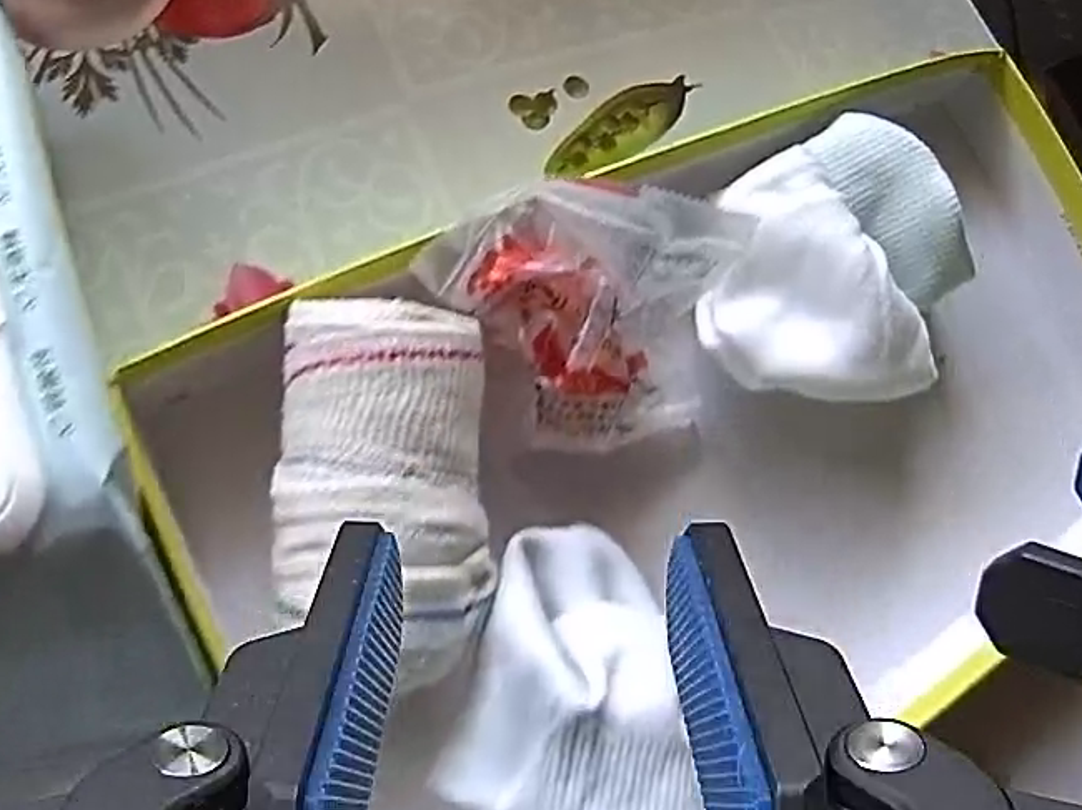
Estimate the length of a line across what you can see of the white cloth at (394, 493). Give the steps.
Actual span ≈ 4.2 cm
Edge pixels: (272, 493), (478, 493)
Span in pixels = 478 - 272 = 206 px
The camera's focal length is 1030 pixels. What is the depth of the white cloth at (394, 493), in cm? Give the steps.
Distance = focal length * actual span / span in pixels = 1030 * 4.2 / 206 = 21.0 cm
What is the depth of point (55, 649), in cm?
16.9
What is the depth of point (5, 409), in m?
0.161
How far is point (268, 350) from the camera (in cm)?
22.9
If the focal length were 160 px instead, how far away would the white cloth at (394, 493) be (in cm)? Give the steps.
Distance = focal length * actual span / span in pixels = 160 * 4.2 / 206 = 3.3 cm
